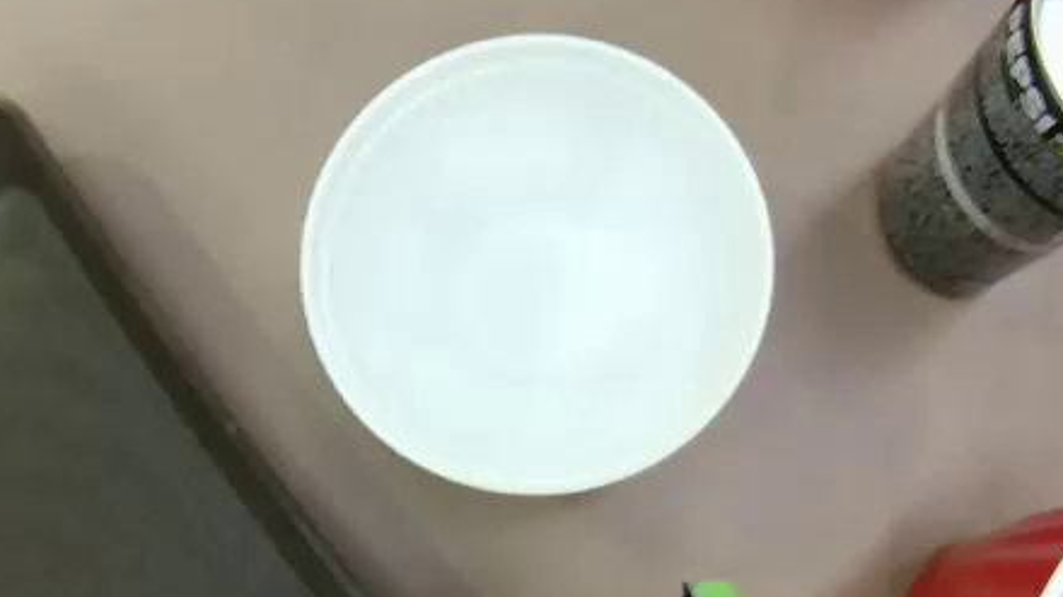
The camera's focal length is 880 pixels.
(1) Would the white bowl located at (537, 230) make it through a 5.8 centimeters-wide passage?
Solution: No.
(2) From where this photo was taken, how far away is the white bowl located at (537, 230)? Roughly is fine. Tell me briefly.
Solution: The estimated depth of the white bowl located at (537, 230) from the camera is 20 centimeters.
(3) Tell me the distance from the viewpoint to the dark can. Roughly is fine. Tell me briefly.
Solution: Seen from the camera, the dark can lies at a depth of 14 centimeters.
